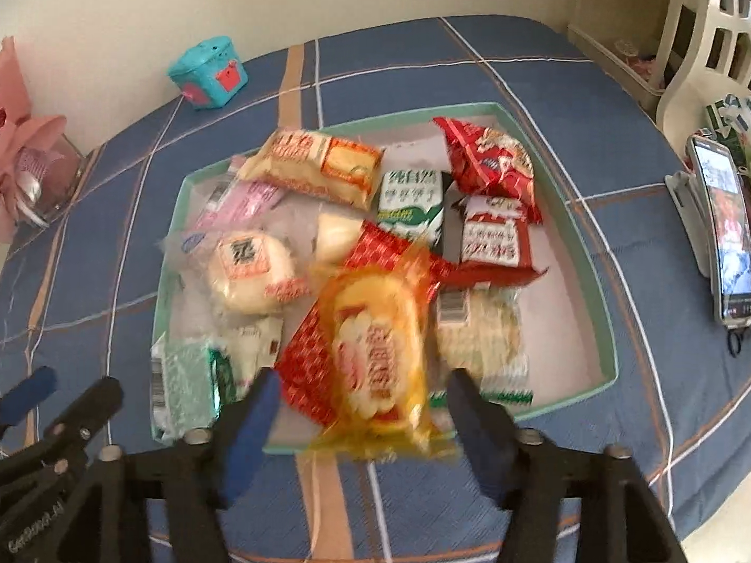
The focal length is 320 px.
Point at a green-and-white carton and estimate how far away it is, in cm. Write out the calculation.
Position in the image: (412, 201)
Opposite edges: (378, 203), (442, 208)
Size in the image = √((442 − 378)² + (208 − 203)²) = 64 px
Real size ≈ 4.1 cm
Depth = focal length × real size / size in the image = 320 × 4.1 / 64 = 20.5 cm
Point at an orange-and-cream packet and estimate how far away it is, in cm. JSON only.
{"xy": [318, 169], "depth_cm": 21.1}
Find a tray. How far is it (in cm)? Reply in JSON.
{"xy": [594, 285], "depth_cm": 15.5}
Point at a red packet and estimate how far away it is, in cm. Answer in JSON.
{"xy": [312, 364], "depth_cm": 18.1}
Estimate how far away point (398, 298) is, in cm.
13.3
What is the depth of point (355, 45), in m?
0.355
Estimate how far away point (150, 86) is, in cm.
38.7
